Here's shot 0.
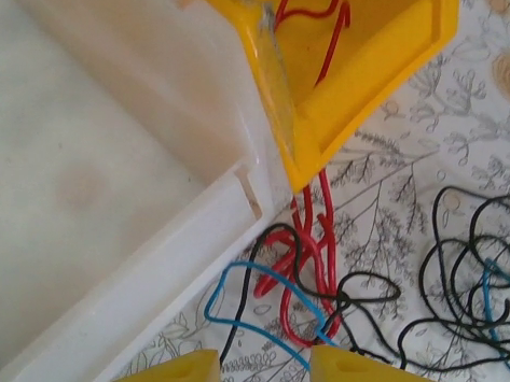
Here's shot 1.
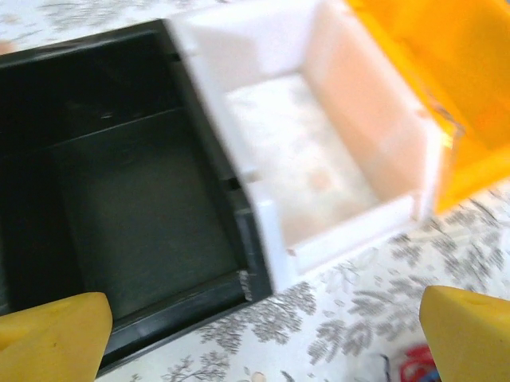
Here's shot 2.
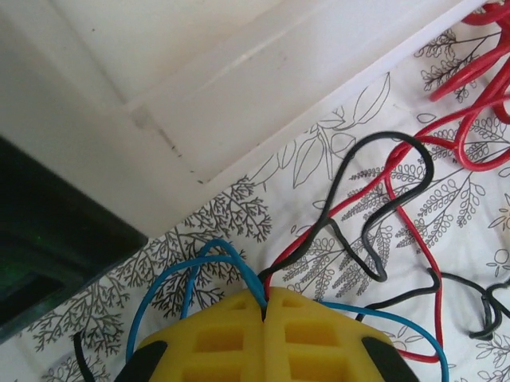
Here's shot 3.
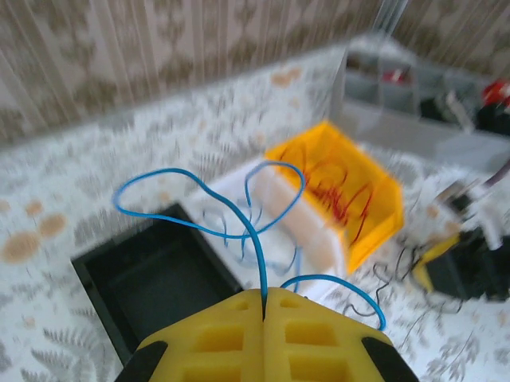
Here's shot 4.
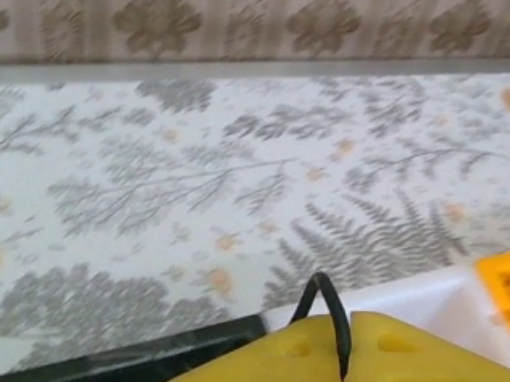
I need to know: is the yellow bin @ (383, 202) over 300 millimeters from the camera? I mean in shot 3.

yes

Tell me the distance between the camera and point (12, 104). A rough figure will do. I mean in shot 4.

456 millimeters

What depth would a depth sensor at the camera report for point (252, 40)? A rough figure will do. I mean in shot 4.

536 millimeters

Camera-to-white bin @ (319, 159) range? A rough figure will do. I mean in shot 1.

253 millimeters

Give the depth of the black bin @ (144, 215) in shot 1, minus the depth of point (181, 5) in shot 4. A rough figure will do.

-269 millimeters

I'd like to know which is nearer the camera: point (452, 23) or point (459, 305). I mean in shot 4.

point (459, 305)

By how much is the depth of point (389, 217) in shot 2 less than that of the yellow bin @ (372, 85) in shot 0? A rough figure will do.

69 millimeters

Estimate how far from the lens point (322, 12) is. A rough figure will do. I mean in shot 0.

218 millimeters

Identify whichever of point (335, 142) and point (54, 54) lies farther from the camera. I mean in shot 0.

point (54, 54)

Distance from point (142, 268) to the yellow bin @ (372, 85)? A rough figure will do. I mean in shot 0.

117 millimeters

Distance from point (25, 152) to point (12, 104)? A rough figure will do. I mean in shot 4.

45 millimeters

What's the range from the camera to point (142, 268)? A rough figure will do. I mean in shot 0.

119 millimeters

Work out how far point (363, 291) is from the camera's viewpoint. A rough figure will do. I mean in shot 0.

176 millimeters

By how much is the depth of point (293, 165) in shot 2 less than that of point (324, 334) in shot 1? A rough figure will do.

106 millimeters

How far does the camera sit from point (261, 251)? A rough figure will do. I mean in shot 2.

99 millimeters

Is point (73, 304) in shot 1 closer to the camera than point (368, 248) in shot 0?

yes

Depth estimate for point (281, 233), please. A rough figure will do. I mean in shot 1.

165 millimeters

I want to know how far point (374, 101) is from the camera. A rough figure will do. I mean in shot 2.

103 millimeters

